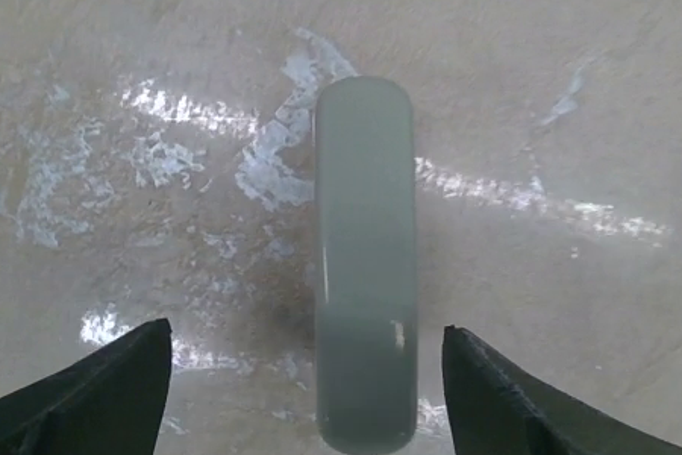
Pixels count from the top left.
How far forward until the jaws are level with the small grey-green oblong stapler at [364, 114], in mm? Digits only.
50
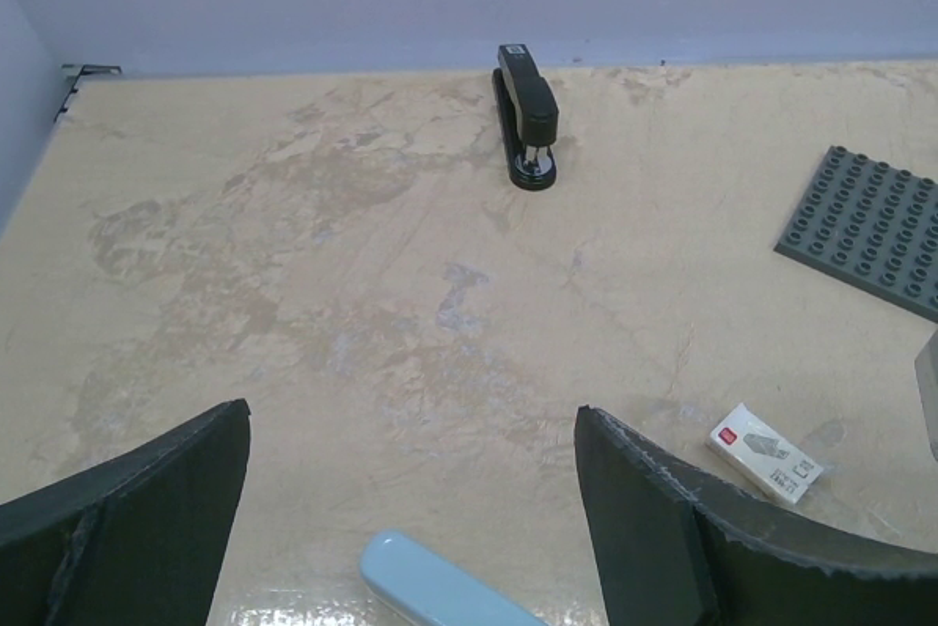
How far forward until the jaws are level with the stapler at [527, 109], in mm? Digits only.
326
